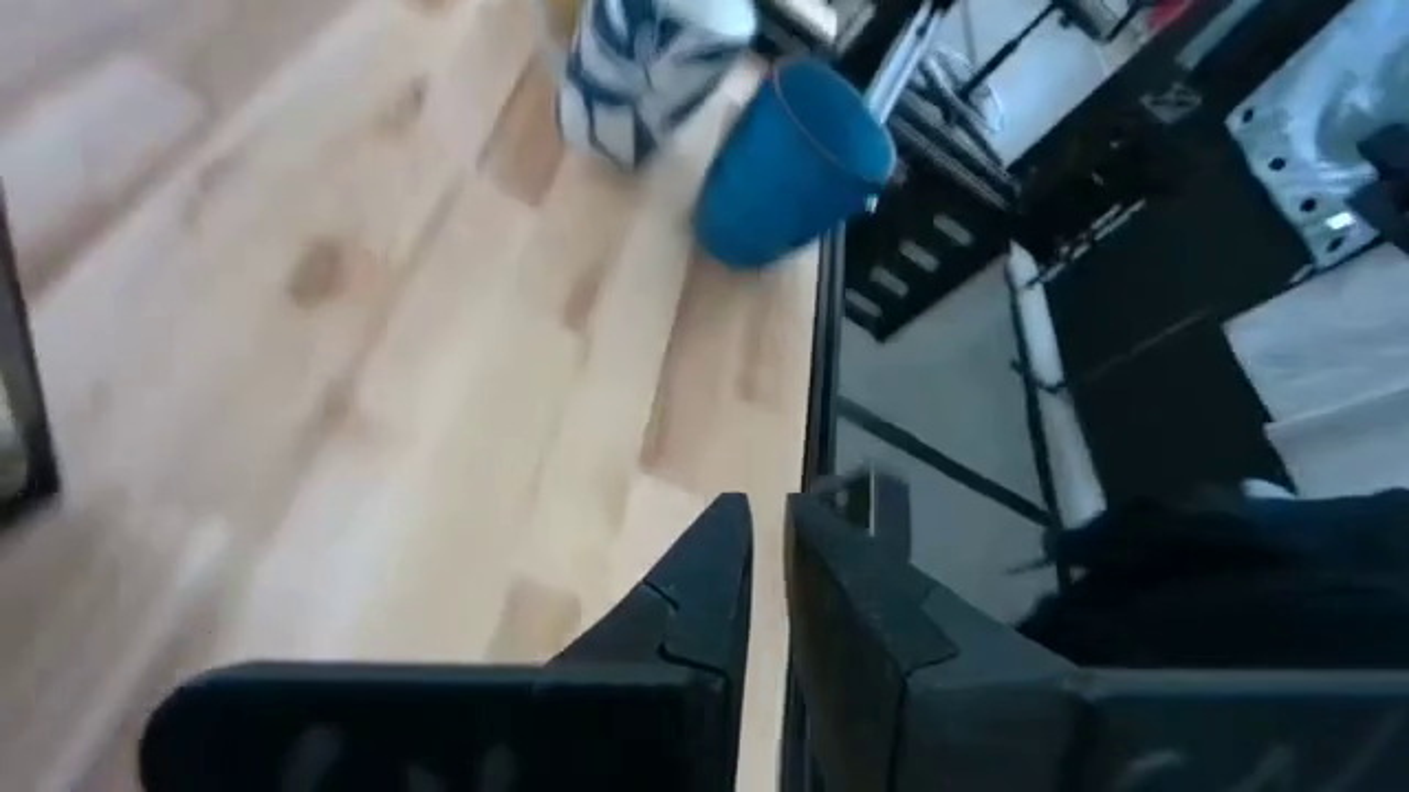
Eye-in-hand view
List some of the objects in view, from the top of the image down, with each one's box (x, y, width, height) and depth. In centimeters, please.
- blue and white cup: [557, 0, 200, 169], 36.5 cm
- black framed object: [845, 7, 172, 334], 68.4 cm
- blue cup: [693, 59, 203, 209], 36.5 cm
- black fabric: [1019, 491, 390, 178], 52.9 cm

